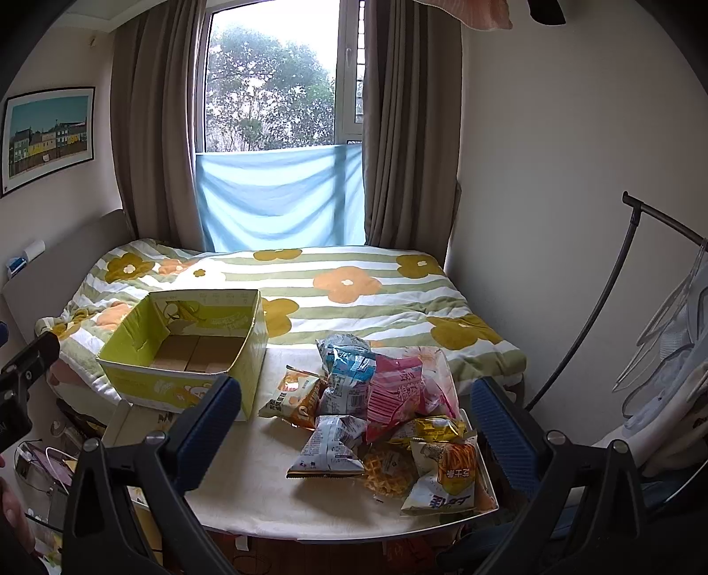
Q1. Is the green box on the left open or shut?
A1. Open

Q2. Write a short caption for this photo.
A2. Snack packets on a table beside a bed

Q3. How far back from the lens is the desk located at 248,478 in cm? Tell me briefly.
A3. About 32.6cm from the camera.

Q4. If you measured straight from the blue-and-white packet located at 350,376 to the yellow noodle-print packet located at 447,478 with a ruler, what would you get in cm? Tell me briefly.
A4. Estimated: 21.3cm.

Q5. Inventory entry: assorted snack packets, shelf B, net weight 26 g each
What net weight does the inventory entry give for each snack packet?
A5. The entry gives a net weight of 26 g for each packet.

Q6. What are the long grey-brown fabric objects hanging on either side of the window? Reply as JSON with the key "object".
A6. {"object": "curtains"}

